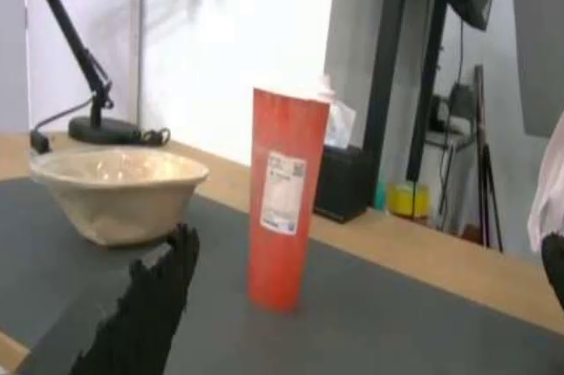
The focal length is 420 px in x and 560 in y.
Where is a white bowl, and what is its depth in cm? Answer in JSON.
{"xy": [125, 195], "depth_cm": 47.8}
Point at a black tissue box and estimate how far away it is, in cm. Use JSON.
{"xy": [343, 195], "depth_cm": 75.7}
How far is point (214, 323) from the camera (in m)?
0.402
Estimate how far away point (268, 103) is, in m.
0.387
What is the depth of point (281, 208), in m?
0.418
